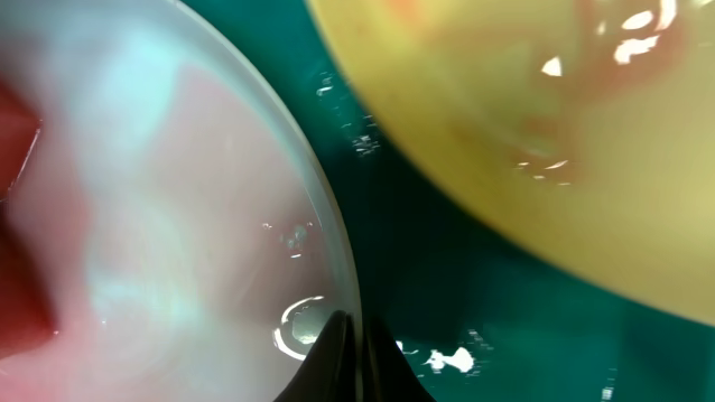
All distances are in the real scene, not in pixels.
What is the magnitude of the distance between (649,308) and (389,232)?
2.56 inches

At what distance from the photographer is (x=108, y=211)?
10.8cm

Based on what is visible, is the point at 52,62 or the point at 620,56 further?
the point at 52,62

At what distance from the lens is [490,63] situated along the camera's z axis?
0.084 meters

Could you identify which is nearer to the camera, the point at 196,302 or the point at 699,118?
the point at 699,118

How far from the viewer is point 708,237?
0.081 m

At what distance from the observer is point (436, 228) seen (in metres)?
0.093

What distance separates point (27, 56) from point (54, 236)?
2.14 inches

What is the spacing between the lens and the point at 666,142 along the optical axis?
82 millimetres

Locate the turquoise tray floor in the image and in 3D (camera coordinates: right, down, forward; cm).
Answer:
[447,357], at (2.5, 4.3, 10.0)

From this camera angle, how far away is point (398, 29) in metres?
0.085

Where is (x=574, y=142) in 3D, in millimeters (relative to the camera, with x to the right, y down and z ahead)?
(51, -14, 86)

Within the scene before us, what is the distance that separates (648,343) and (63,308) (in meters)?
0.169

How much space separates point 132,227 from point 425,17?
0.327ft

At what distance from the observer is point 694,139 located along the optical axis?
0.080m

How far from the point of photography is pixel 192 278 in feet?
0.349

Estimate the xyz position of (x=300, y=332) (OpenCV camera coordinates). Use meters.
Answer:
(-0.016, 0.037, 0.103)
